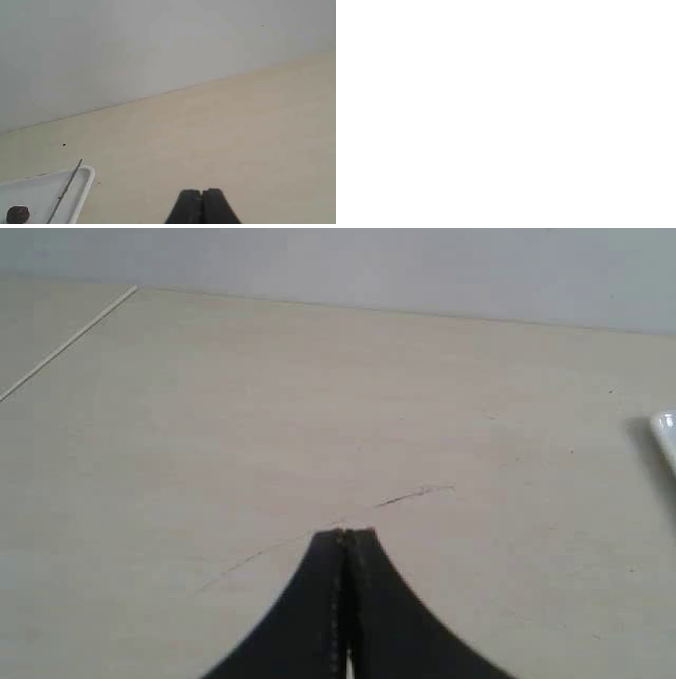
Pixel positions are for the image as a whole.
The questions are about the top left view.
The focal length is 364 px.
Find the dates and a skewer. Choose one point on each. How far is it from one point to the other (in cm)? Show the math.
Dates: pixel (18, 216), depth ≈ 44.7 cm
Skewer: pixel (49, 222), depth ≈ 44.4 cm
Difference in the image plane ≈ 3.9 cm
Depth difference = 44.7 - 44.4 = 0.3 cm
Distance = √(difference in the image plane² + depth difference²) = √(3.9² + 0.3²) = 3.9 cm
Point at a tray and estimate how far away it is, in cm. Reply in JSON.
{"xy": [71, 211], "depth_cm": 45.0}
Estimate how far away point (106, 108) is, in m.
0.702
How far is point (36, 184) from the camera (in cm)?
52.5
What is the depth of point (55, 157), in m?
0.583
